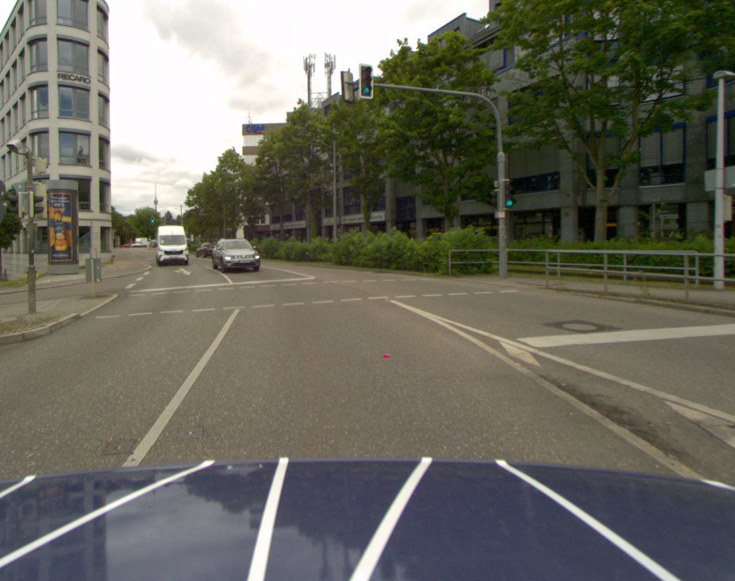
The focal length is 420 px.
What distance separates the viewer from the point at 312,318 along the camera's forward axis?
343 inches

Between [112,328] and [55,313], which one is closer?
[112,328]

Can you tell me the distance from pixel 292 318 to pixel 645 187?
22.9 metres

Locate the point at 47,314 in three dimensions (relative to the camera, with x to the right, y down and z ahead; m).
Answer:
(-8.20, 0.69, 9.58)

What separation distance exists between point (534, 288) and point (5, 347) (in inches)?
500

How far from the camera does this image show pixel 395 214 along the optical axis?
36.5m

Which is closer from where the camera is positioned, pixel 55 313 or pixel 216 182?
pixel 55 313

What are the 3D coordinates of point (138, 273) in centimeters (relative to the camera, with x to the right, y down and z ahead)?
(-1230, -82, 2079)

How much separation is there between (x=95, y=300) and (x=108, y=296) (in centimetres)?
127

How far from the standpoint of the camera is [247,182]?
49.8 meters

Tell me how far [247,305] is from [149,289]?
6.73 m

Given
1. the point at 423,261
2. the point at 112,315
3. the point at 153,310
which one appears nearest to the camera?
the point at 112,315

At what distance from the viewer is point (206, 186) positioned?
62.3 metres

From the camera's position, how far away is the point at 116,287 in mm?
16015

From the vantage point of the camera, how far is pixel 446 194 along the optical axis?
83.1ft

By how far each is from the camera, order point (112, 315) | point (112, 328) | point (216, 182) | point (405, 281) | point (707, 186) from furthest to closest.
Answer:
point (216, 182)
point (405, 281)
point (707, 186)
point (112, 315)
point (112, 328)

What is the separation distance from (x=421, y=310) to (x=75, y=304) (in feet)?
32.8

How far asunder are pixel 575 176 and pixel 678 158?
446cm

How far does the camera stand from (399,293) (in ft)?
39.5

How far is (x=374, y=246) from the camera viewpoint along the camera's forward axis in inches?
805

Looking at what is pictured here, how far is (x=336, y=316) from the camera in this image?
8.94 m

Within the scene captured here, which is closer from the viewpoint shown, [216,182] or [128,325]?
[128,325]

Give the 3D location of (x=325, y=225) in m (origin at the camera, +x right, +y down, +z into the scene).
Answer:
(-4.85, -7.11, 45.54)
